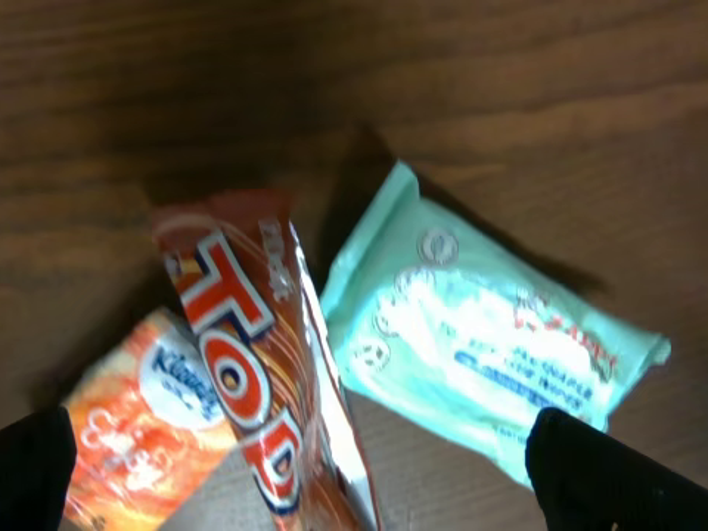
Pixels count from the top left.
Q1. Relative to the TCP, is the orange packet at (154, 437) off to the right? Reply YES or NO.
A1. NO

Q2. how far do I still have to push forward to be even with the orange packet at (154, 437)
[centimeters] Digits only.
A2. 4.5

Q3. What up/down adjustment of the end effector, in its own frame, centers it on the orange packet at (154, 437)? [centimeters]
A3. down by 4.7

